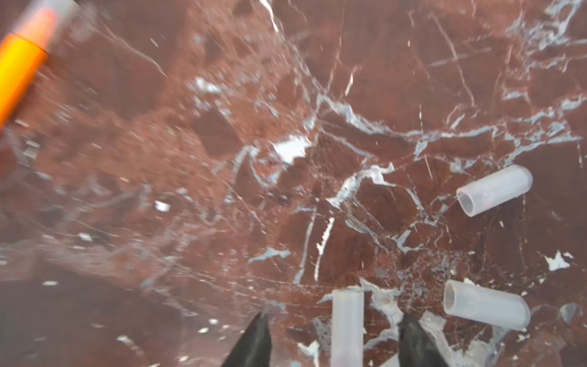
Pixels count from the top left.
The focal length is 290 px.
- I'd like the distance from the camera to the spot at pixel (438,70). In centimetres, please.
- It's roughly 17.3 cm from the lens.
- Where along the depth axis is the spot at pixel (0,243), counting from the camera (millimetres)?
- The depth is 184 mm.
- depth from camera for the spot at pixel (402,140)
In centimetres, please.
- It's about 16.8 cm away.
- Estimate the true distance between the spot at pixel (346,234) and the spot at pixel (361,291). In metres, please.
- It comes to 0.028 m.
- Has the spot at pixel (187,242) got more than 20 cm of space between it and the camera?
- no
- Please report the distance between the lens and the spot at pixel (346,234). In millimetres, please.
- The spot at pixel (346,234) sits about 163 mm away.
